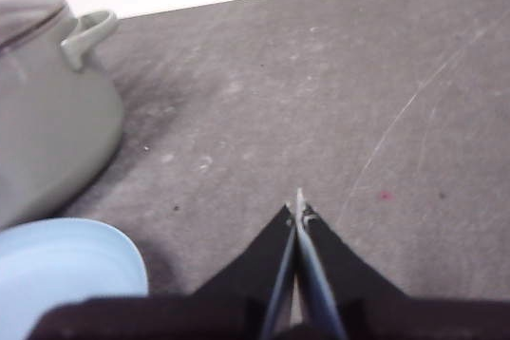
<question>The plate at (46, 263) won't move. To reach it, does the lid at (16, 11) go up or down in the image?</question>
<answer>down</answer>
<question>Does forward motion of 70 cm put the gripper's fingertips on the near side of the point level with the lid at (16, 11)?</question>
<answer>nope</answer>
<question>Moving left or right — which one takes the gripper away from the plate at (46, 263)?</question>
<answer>right</answer>
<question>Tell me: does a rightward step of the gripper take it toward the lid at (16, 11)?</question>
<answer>nope</answer>
